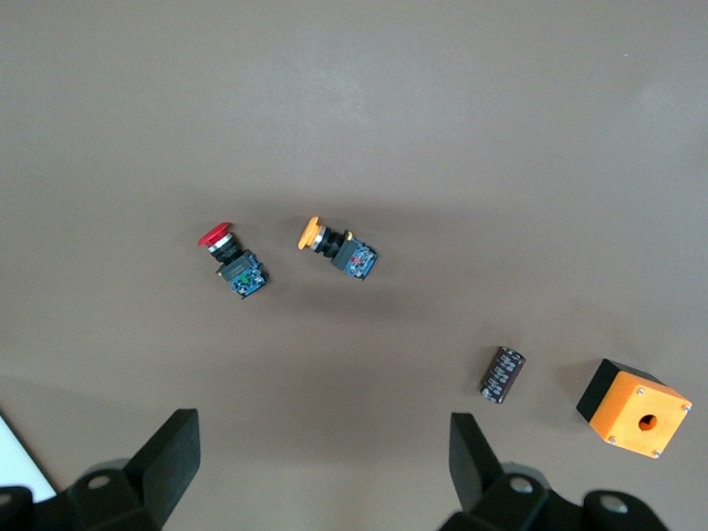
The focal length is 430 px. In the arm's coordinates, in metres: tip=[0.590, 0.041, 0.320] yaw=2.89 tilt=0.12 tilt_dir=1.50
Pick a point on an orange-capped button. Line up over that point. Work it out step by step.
Orange-capped button: at (339, 249)
Spot straight below the gripper: (337, 259)
Error right in the image ≈ 0.001 m
Error up in the image ≈ 0.011 m
Image right, in the arm's axes = (cos(yaw), sin(yaw)) = (cos(2.89), sin(2.89)) = (-0.969, 0.249)
Image up, in the arm's axes = (-sin(yaw), cos(yaw)) = (-0.249, -0.969)
Move = error right · image right + error up · image up = 0.001 · (-0.969, 0.249) + 0.011 · (-0.249, -0.969) = (-0.004, -0.010) m
Goal = tip + move = (0.590, 0.041) + (-0.004, -0.010) = (0.586, 0.031) m
Distance to move = √((-0.004)² + (-0.010)²) = 0.011 m
Already lined up (within 0.02 m)? 0.011 < 0.02, so yes
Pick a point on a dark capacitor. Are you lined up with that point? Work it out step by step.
Dark capacitor: at (503, 374)
Spot straight below the gripper: (337, 259)
Error right in the image ≈ 0.188 m
Error up in the image ≈ -0.141 m
Image right, in the arm's axes = (cos(yaw), sin(yaw)) = (cos(2.89), sin(2.89)) = (-0.969, 0.249)
Image up, in the arm's axes = (-sin(yaw), cos(yaw)) = (-0.249, -0.969)
Move = error right · image right + error up · image up = 0.188 · (-0.969, 0.249) + (-0.141) · (-0.249, -0.969) = (-0.147, 0.183) m
Goal = tip + move = (0.590, 0.041) + (-0.147, 0.183) = (0.443, 0.224) m
Distance to move = √((-0.147)² + 0.183²) = 0.235 m
Lined up (within 0.02 m)? 0.235 ≥ 0.02, so no
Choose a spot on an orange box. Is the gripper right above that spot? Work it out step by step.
Orange box: at (633, 406)
Spot straight below the gripper: (337, 259)
Error right in the image ≈ 0.320 m
Error up in the image ≈ -0.165 m
Image right, in the arm's axes = (cos(yaw), sin(yaw)) = (cos(2.89), sin(2.89)) = (-0.969, 0.249)
Image up, in the arm's axes = (-sin(yaw), cos(yaw)) = (-0.249, -0.969)
Move = error right · image right + error up · image up = 0.320 · (-0.969, 0.249) + (-0.165) · (-0.249, -0.969) = (-0.269, 0.240) m
Goal = tip + move = (0.590, 0.041) + (-0.269, 0.240) = (0.321, 0.281) m
Distance to move = √((-0.269)² + 0.240²) = 0.361 m
Lined up (within 0.02 m)? 0.361 ≥ 0.02, so no
